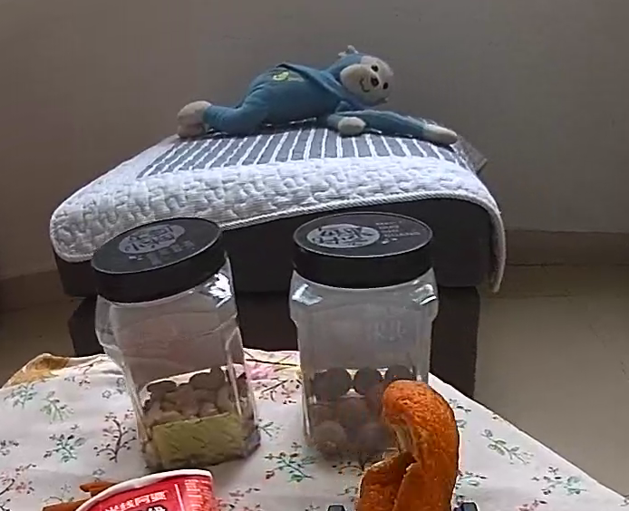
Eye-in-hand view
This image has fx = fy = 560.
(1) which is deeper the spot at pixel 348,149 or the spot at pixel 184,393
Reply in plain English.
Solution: I'd go with the spot at pixel 348,149.
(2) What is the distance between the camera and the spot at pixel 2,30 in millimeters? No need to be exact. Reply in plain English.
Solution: About 1085 millimeters.
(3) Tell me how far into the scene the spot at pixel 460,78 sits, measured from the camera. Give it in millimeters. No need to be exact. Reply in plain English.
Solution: Roughly 1143 millimeters from the viewpoint.
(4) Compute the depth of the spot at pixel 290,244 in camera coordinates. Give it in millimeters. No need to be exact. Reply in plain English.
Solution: About 634 millimeters from the camera.
